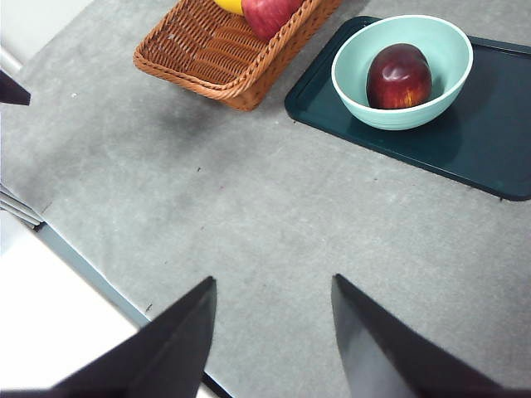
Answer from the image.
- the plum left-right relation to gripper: right
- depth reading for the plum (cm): 32.8
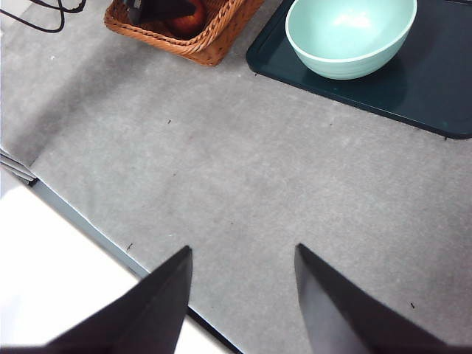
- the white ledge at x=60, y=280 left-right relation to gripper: left
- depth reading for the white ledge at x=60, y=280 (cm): 37.5
